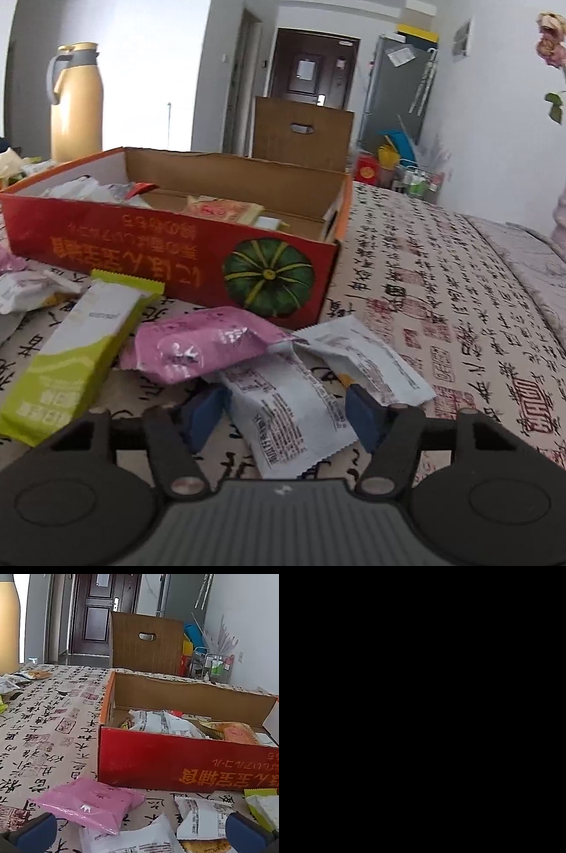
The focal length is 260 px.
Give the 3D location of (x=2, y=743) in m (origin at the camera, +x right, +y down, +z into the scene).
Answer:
(-0.187, 0.035, 0.326)

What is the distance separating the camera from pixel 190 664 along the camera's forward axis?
2.432 metres

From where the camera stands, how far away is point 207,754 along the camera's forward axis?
25.8 centimetres

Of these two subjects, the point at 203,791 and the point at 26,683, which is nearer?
the point at 203,791

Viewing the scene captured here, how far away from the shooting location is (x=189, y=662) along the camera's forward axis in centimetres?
244.6

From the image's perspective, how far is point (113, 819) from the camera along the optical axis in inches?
7.43

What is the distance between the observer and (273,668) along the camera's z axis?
154.8 centimetres

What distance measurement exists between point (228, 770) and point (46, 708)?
0.324m

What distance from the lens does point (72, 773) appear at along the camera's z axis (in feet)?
0.941

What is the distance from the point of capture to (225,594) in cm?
240.8

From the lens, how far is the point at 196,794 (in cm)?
27.9

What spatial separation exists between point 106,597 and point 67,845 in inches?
190.93

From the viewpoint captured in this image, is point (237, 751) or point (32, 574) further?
point (32, 574)

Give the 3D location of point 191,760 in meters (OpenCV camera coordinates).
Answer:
(0.052, 0.047, 0.262)

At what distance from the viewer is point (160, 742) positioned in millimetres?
251

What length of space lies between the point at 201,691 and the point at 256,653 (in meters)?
1.539

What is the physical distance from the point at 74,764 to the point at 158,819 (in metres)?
0.141

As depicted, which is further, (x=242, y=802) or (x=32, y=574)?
(x=32, y=574)

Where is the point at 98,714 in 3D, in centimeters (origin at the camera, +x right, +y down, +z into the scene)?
(-7.1, 0.1, 45.3)

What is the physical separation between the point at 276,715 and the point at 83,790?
406 mm

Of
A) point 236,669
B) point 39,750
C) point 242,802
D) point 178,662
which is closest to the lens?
point 242,802

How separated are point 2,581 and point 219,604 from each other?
250.7 centimetres

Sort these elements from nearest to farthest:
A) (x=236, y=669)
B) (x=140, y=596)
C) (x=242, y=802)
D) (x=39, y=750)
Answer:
(x=242, y=802)
(x=39, y=750)
(x=236, y=669)
(x=140, y=596)
